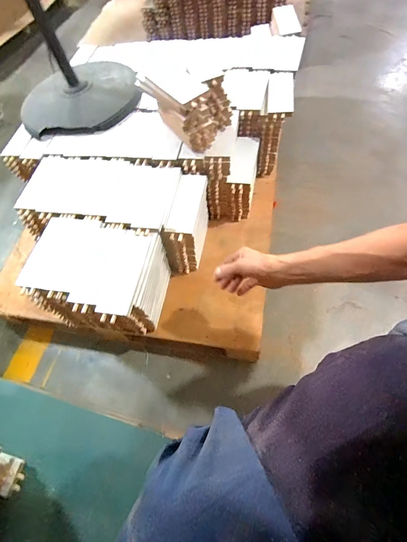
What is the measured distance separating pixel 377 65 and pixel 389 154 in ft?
1.812

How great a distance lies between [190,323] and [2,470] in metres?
0.492

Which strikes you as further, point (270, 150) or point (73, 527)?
point (270, 150)

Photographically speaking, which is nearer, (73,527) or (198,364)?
(73,527)

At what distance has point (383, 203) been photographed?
1.052 m

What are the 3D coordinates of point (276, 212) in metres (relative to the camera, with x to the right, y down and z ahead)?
(0.255, -0.205, 1.029)

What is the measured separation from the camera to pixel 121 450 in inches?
27.68

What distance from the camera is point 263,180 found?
3.266 ft

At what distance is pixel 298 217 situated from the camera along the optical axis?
104.2 cm

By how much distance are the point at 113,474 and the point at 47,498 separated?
0.447 ft

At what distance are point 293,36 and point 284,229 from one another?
2.026ft

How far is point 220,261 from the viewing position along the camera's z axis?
86.6 cm

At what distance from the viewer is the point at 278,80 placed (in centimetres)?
85.9

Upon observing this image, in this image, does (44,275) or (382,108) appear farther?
(382,108)

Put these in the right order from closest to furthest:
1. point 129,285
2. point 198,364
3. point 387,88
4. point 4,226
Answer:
point 129,285 → point 198,364 → point 4,226 → point 387,88

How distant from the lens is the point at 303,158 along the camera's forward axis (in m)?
1.178

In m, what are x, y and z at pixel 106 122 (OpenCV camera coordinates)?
(-0.273, -0.417, 0.821)

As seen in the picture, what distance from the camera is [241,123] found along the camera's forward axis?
0.822 m

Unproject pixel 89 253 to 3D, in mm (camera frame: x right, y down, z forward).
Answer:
(-247, -37, 637)

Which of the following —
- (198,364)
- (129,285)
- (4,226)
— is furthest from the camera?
(4,226)

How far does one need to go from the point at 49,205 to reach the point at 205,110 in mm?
433

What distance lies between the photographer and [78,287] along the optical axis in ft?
1.941

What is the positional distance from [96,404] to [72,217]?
0.514 meters
